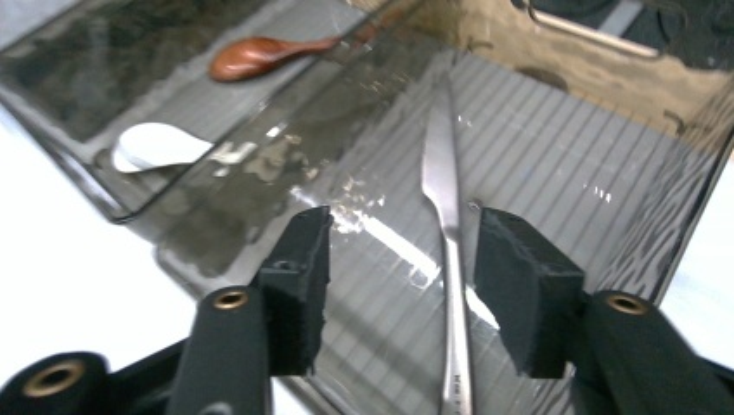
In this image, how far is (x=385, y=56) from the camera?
0.224 m

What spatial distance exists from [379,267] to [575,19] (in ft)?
0.639

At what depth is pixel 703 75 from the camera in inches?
8.32

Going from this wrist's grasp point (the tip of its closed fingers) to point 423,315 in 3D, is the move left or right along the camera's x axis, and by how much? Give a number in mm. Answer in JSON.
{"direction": "right", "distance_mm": 21}

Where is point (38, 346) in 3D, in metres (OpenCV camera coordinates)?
(-0.187, 0.079, 0.214)

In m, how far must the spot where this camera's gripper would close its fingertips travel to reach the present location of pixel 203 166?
0.100

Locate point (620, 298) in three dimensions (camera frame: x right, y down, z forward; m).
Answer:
(0.045, 0.016, 0.066)

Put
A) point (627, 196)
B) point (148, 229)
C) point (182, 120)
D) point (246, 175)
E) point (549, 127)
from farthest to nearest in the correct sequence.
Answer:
1. point (182, 120)
2. point (549, 127)
3. point (627, 196)
4. point (246, 175)
5. point (148, 229)

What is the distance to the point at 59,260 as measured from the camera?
9.43 inches

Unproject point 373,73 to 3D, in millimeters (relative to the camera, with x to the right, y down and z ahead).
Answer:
(4, -81, 224)

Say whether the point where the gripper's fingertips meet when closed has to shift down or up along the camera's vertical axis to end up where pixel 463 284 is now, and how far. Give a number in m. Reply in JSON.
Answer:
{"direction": "down", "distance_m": 0.031}

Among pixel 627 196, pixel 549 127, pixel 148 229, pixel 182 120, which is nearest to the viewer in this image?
pixel 148 229

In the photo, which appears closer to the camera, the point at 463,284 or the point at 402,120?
the point at 463,284

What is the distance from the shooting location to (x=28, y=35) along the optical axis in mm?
228

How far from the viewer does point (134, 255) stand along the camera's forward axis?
23.4 cm

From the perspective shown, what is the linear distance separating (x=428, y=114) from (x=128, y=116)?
0.759 ft

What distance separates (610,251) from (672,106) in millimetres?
108

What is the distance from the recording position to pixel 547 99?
25.2 cm

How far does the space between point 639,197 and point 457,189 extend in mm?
103

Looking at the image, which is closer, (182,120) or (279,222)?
(279,222)

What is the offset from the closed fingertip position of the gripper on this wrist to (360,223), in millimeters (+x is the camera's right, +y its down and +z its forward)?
(-12, 1, 111)

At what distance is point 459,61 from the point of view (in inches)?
10.94

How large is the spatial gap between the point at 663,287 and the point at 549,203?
0.333ft

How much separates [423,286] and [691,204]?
0.387ft

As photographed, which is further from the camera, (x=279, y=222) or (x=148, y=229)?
(x=279, y=222)

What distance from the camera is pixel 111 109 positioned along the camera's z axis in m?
0.284

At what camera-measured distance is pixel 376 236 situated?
0.219 m
